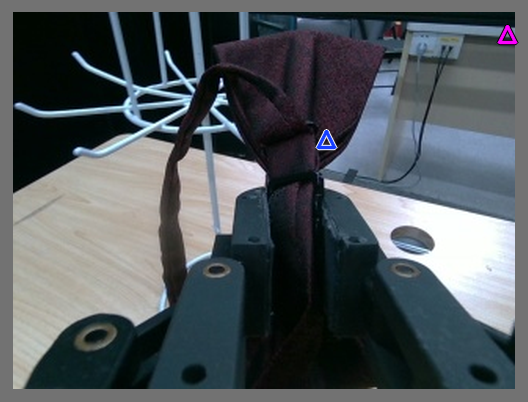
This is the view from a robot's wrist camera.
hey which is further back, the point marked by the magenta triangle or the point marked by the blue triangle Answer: The point marked by the magenta triangle.
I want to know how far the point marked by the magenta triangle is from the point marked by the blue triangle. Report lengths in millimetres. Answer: 1417 mm.
